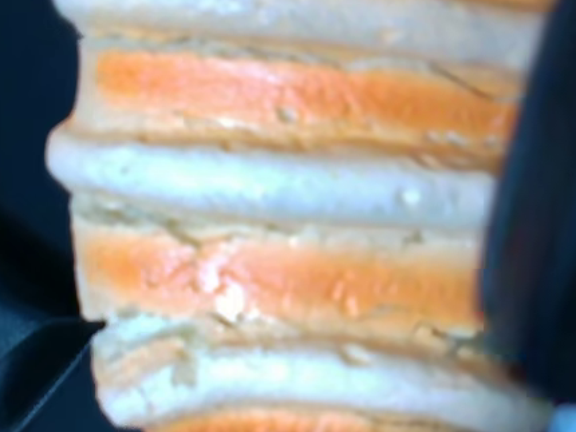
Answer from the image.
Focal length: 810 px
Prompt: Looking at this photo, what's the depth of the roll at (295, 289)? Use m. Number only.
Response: 0.077

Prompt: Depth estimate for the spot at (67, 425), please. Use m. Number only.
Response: 0.335

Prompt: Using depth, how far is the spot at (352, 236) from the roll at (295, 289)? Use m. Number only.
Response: 0.007

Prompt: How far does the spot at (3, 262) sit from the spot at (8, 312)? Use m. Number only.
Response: 0.031

